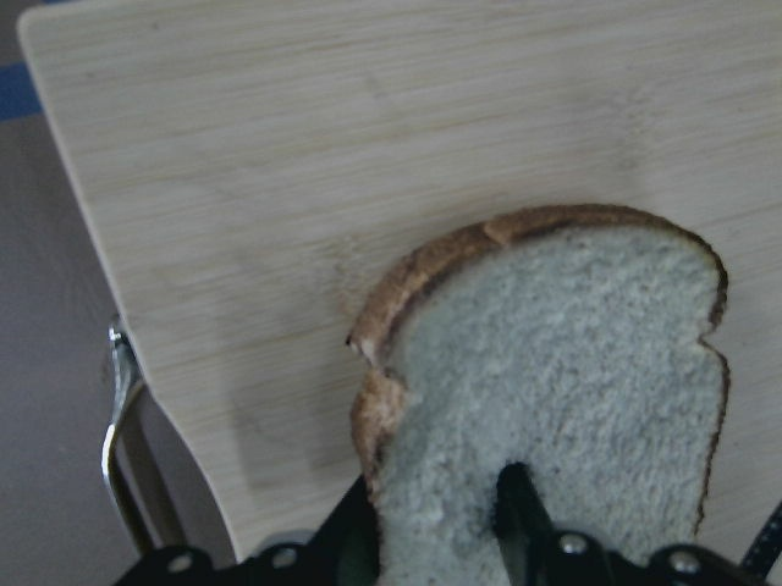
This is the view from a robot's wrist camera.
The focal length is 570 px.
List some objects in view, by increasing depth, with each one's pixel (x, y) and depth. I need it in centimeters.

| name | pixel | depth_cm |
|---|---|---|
| wooden cutting board | [242, 173] | 11.3 |
| metal handle | [130, 385] | 13.2 |

